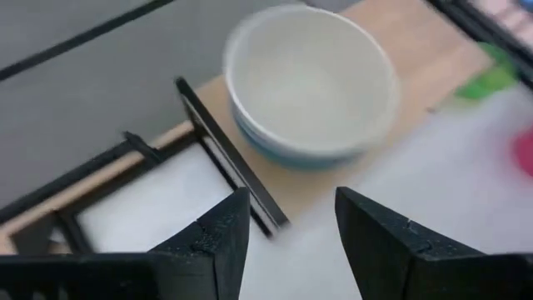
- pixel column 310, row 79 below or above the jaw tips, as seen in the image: above
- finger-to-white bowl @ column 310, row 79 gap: 183 millimeters
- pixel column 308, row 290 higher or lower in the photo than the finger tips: lower
